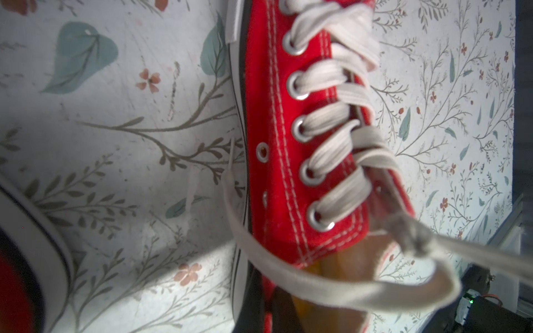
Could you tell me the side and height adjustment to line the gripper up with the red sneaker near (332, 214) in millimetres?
right by 28 mm and up by 36 mm
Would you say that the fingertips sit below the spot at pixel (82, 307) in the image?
no
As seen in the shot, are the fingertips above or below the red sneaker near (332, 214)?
below
